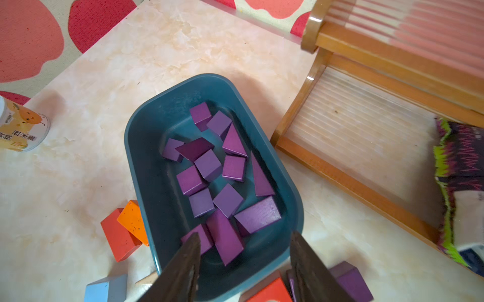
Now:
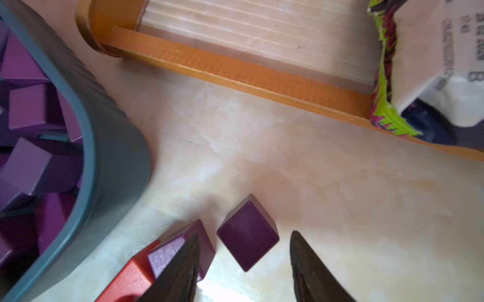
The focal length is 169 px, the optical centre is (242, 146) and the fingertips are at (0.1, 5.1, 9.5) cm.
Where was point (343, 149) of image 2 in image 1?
[411, 253]
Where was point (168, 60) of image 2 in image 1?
[315, 167]
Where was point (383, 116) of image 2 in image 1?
[448, 249]
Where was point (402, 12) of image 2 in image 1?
[460, 196]
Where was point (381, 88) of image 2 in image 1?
[447, 233]
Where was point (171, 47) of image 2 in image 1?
[315, 159]
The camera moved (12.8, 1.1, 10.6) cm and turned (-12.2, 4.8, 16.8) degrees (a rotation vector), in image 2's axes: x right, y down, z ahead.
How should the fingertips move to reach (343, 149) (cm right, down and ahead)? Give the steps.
In image 1: (411, 253)
Lens distortion: small
Without the rotation = (411, 253) rotated by (12.2, -4.8, -16.8) degrees = (390, 161)
Disparity in x = 390 − 343 = 47 px
Pixels from centre = 390 − 242 = 148 px
Depth = (focal length × move right − pixels from centre × move ahead) / disparity = (169 × 12.8 − 148 × 10.6) / 47 = (2163.2 − 1568.8) / 47 = 594.4 / 47 = 12.6 cm
Right of the camera = (x − centre x) × depth / focal length = (343 − 242) × 12.6 / 169 = 7.5 cm
Down from the camera = (y − centre y) × depth / focal length = (149 − 146) × 12.6 / 169 = 0.2 cm
From the fingertips = (right, down, depth) − fingertips = (7.5, 0.2, 12.6) − (0.1, 5.1, 9.5) = (7.4, -4.9, 3.1) cm
If I closed now, would that point be between the fingertips? no
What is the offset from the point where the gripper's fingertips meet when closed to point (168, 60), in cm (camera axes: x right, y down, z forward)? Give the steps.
In image 1: (315, 167)
Lens distortion: small
Without the rotation = (315, 167) rotated by (12.2, -4.8, -16.8) degrees = (297, 112)
Disparity in x = 297 − 168 = 129 px
Pixels from centre = 297 − 242 = 55 px
Depth = (focal length × move right − pixels from centre × move ahead) / disparity = (169 × 12.8 − 55 × 10.6) / 129 = (2163.2 − 583) / 129 = 1580.2 / 129 = 12.2 cm
Right of the camera ≈ -5.4 cm
Down from the camera ≈ -5.8 cm
From the fingertips = (right, down, depth) − fingertips = (-5.4, -5.8, 12.2) − (0.1, 5.1, 9.5) = (-5.5, -10.9, 2.7) cm
If I closed now, would that point be between the fingertips? no
